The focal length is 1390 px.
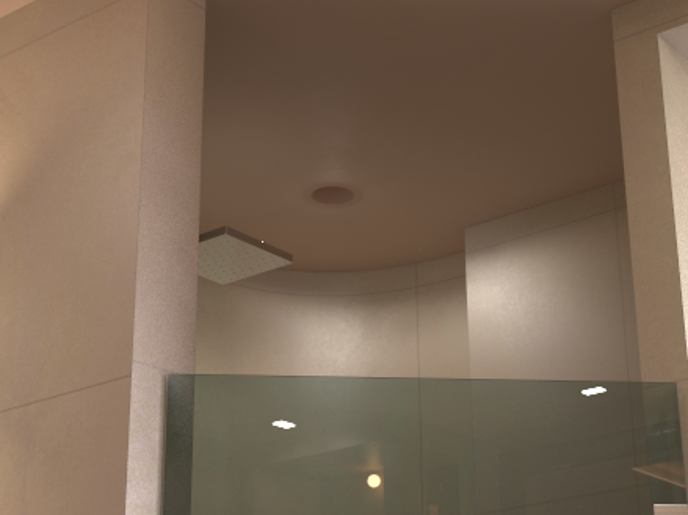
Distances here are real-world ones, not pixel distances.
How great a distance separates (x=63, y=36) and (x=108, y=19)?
11 cm

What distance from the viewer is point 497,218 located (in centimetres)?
329

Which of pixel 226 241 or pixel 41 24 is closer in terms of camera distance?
pixel 41 24

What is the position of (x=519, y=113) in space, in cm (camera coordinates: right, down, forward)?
(35, -29, 280)

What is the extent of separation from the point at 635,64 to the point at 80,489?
1.15 m

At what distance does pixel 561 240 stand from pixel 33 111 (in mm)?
1296

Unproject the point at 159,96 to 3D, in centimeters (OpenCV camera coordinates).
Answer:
(-28, -25, 220)

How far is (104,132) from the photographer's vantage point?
221cm

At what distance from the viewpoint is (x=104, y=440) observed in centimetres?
200

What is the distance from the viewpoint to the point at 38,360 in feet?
7.04

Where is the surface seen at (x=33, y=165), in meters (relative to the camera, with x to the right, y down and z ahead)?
(-0.49, -0.15, 2.30)

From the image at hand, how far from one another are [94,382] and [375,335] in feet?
5.05

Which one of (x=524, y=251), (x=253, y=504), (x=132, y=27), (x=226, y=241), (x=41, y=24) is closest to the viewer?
(x=132, y=27)

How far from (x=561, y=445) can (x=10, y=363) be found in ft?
12.6

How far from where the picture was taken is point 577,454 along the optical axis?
18.7ft

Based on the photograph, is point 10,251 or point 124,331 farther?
point 10,251

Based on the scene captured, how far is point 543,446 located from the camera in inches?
225

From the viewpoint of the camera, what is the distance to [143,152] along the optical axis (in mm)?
2138

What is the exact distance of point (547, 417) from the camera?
578 cm

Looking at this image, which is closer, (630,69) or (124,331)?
(124,331)

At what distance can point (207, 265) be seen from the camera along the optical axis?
2819 mm

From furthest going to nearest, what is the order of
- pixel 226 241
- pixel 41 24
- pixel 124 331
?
pixel 226 241 → pixel 41 24 → pixel 124 331

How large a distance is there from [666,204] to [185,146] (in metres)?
0.78
